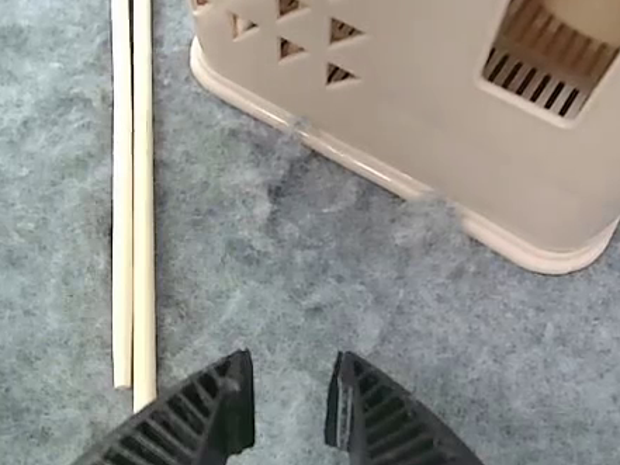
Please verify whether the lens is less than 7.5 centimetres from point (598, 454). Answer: No.
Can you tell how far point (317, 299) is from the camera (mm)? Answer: 180 millimetres.
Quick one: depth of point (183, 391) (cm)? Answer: 11 centimetres.
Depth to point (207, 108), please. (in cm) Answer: 21 centimetres.
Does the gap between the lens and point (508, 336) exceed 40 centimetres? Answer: No.
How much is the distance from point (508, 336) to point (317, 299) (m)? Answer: 0.05 metres.
